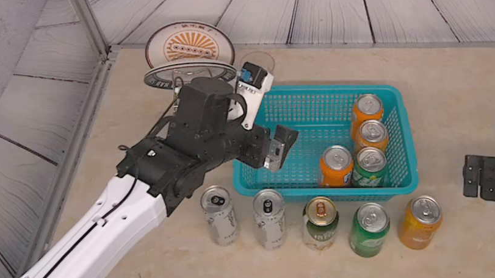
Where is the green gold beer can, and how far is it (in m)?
(320, 213), 0.812 m
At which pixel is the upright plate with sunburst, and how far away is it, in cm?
(171, 41), 103.4 cm
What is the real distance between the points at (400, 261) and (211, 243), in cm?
36.1
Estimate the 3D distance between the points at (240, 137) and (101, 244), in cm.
24.5
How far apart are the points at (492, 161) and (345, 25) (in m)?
0.600
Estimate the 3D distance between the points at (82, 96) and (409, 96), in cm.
83.4
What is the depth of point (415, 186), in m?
0.864
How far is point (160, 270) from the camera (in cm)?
86.2
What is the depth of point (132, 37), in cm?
125.0
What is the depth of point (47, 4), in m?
1.018
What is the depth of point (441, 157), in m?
1.022
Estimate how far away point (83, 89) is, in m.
1.198
